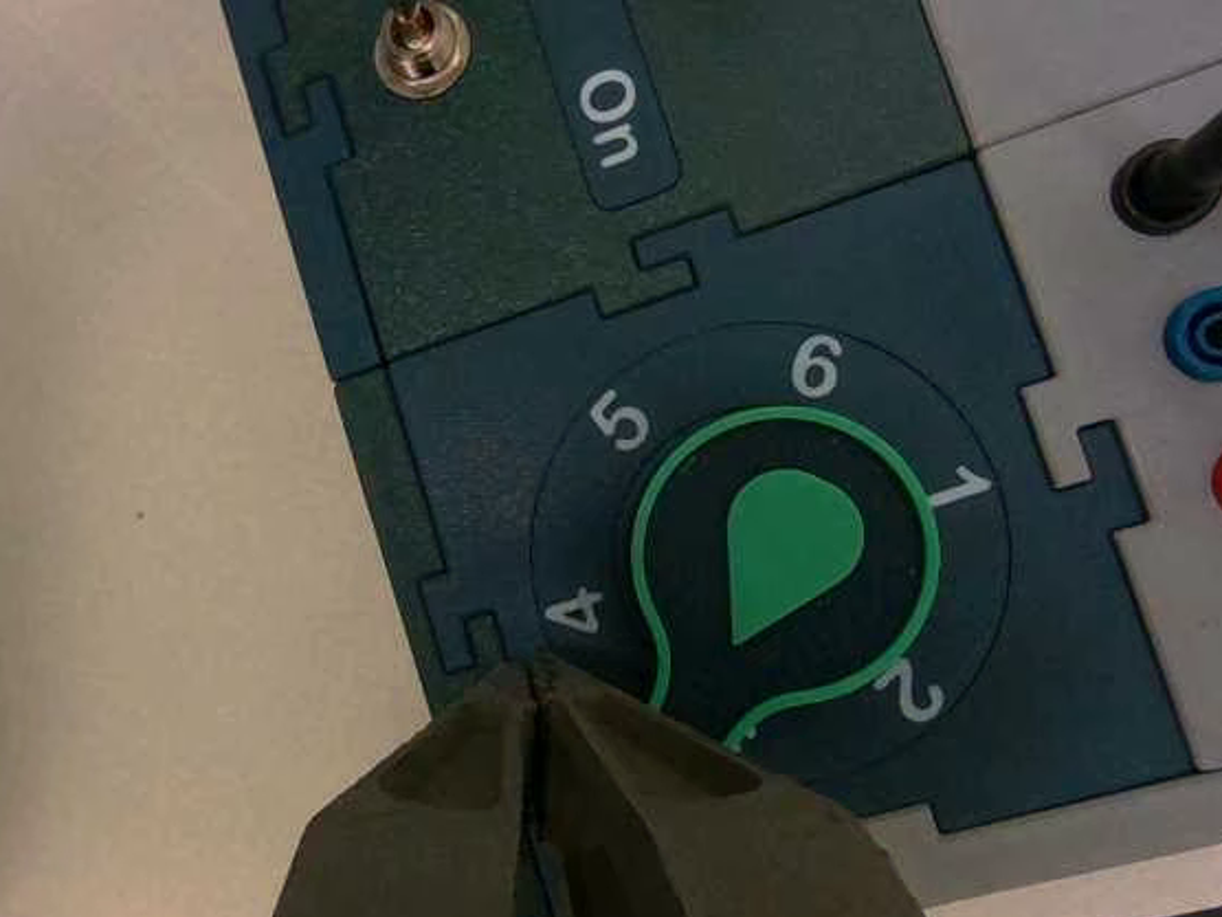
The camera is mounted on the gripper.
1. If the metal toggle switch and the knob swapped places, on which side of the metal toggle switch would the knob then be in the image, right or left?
left
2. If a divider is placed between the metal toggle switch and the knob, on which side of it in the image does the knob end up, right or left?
right
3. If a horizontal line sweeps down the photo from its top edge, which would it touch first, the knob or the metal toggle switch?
the metal toggle switch
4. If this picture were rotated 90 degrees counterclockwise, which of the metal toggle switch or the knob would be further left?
the metal toggle switch
